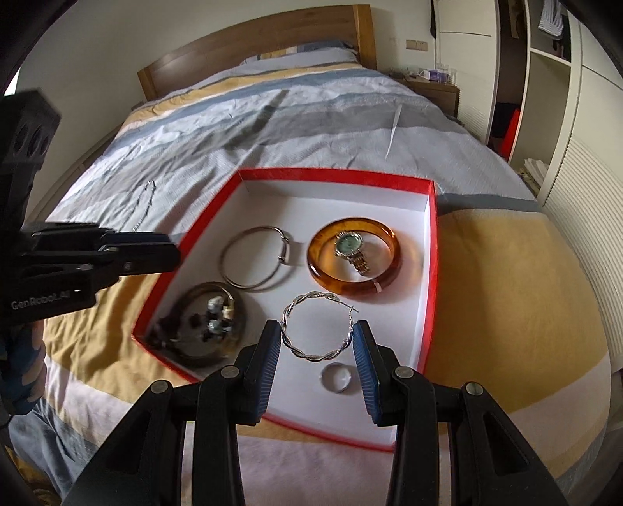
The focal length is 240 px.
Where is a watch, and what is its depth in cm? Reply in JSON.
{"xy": [349, 243], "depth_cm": 18.5}
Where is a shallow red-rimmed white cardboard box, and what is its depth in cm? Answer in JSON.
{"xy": [297, 201], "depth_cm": 24.8}
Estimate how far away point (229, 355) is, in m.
0.16
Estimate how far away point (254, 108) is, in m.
0.55
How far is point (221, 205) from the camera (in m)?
0.23
